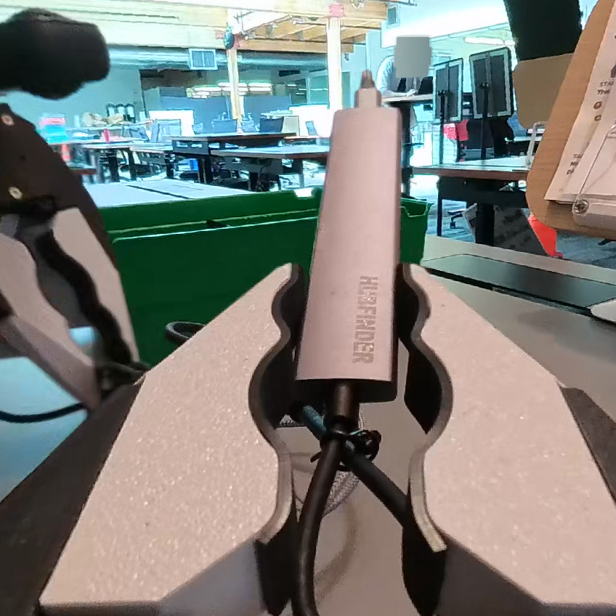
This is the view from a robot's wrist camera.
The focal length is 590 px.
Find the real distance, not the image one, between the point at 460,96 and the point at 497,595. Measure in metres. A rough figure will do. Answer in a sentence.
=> The point at 497,595 lies at a distance from the point at 460,96 of about 3.35 m.
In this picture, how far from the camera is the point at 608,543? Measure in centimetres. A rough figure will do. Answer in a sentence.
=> The range from the camera to the point at 608,543 is 7 cm.
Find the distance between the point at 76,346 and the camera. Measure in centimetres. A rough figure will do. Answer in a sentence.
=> The point at 76,346 sits 30 cm from the camera.
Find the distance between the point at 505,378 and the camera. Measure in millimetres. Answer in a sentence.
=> The camera is separated from the point at 505,378 by 93 mm.
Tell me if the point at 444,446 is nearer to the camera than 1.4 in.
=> no
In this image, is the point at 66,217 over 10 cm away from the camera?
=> yes
